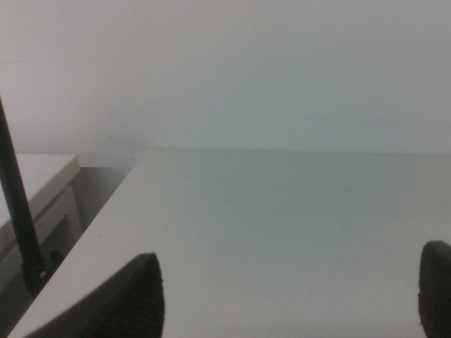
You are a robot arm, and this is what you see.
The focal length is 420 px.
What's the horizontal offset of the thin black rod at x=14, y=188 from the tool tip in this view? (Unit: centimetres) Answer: Approximately 27.7 cm left.
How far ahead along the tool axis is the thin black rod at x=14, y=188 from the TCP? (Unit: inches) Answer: That'd be 12.0 in.
